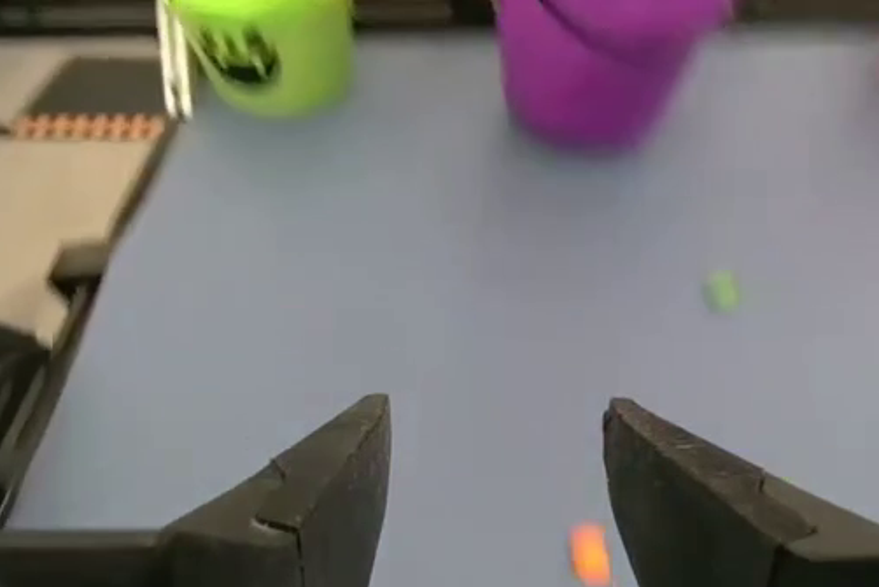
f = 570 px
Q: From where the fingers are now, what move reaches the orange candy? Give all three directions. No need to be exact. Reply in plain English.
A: 5 cm to the right, 11 cm down and 10 cm forward to get there.
